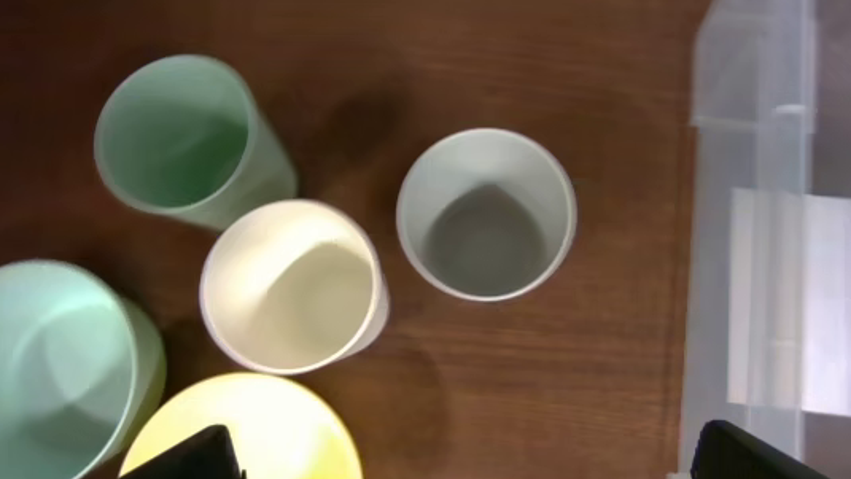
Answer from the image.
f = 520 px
**How far away is the container @ x=832, y=314 from the hand's fingertips?**
0.281 meters

**Measured only along the gripper's pointing direction, how far away from the fingertips is the white cup @ x=291, y=293?**
0.192 meters

**how far the teal cup @ x=62, y=347 from gripper fingers**
0.322 meters

